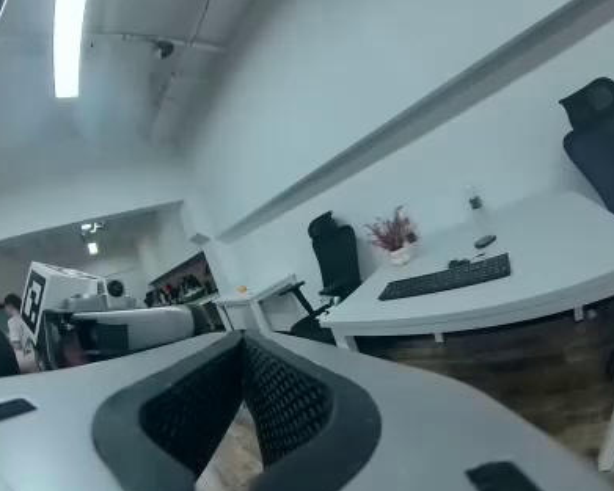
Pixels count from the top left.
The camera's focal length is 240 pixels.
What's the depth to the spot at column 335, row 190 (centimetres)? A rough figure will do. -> It's about 185 centimetres away.
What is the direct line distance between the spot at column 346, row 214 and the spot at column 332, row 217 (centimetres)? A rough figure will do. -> Roughly 13 centimetres.
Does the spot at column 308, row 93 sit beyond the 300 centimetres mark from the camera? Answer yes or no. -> No
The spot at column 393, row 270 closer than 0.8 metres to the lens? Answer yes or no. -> No
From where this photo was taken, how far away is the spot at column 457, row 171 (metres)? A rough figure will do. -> Somewhere near 1.31 metres.
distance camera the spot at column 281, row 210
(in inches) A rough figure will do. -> That's 89 inches.
